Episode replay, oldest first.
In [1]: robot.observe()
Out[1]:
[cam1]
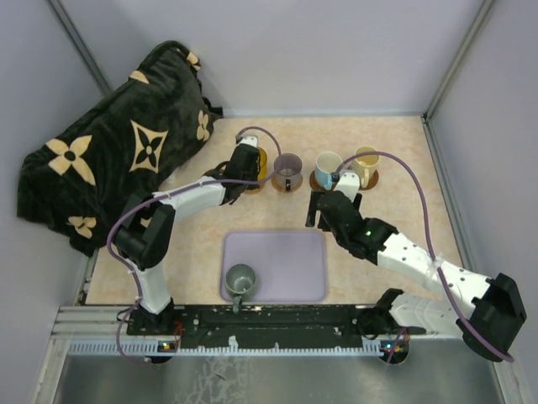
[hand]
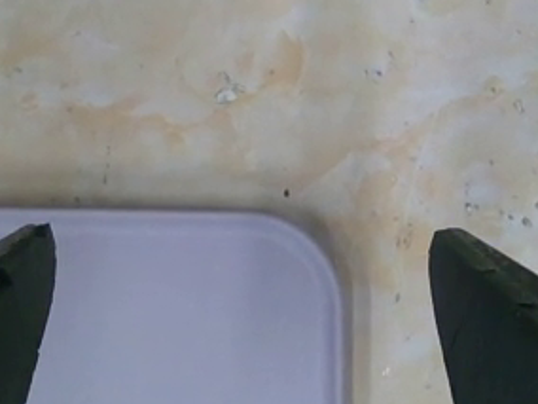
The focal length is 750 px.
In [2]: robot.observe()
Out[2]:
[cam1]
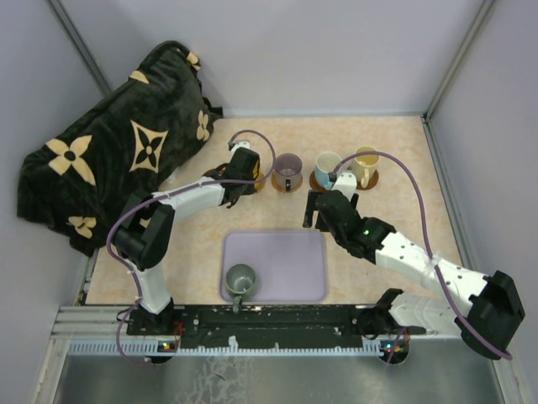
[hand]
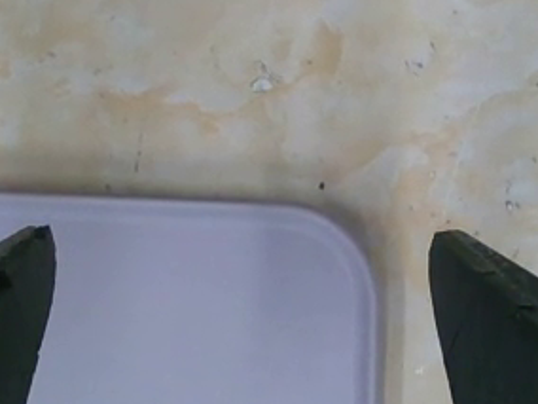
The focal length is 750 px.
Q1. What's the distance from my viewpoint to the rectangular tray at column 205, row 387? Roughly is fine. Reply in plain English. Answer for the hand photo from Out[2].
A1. I'd estimate 11 in.

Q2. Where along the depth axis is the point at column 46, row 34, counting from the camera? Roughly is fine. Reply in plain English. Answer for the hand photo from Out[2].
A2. 12 in.

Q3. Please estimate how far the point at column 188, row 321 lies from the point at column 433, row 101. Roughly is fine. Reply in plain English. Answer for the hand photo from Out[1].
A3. Roughly 5 in in a straight line.

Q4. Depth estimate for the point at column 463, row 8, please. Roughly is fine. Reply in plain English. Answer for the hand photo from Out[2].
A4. The depth is 11 in.

